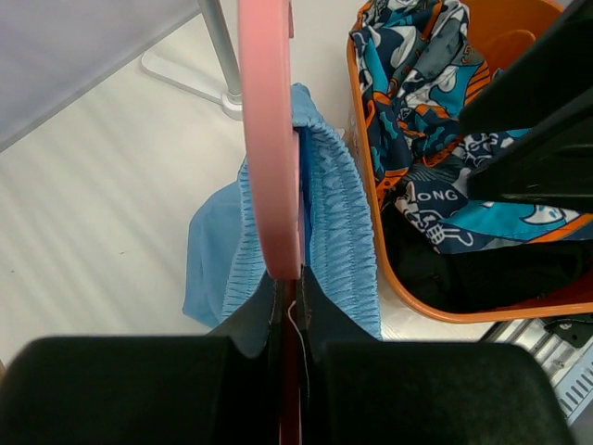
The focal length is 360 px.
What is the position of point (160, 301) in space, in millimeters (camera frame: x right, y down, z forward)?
(-193, 107, 506)

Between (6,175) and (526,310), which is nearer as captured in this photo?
(526,310)

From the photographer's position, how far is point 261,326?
8.3 centimetres

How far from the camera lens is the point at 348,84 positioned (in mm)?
595

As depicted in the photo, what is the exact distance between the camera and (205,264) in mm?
518

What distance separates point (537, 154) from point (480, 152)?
307 mm

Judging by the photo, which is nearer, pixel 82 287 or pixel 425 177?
pixel 425 177

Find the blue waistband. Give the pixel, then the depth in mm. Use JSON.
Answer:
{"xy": [338, 222], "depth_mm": 210}

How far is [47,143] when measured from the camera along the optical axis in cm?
58.2

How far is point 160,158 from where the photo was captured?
56.8 cm

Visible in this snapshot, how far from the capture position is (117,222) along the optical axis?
0.541 metres

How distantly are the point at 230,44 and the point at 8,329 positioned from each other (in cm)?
49.5

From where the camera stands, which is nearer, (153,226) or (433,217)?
(433,217)

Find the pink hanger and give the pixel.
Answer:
[269,139]

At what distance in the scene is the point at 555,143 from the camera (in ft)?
0.425

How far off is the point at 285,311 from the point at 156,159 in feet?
1.751

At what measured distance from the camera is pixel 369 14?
1.361 feet

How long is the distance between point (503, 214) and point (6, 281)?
0.652 m

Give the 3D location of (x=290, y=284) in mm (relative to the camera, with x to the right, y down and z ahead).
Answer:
(-2, 18, 115)
